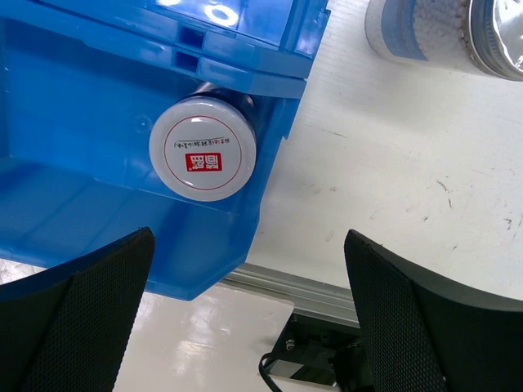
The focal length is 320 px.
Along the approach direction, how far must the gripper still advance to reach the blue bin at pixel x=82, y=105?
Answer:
~0.144 m
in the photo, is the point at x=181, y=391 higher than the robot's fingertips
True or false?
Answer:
False
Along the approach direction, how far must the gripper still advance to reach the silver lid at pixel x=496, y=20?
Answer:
~0.038 m
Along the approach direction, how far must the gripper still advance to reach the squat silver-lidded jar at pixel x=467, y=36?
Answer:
~0.047 m
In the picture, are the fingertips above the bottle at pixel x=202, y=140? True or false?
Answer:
False
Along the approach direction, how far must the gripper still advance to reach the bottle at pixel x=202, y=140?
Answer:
~0.058 m
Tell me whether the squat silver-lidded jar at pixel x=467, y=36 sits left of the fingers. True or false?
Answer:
False
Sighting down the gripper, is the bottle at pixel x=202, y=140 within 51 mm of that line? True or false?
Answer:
True
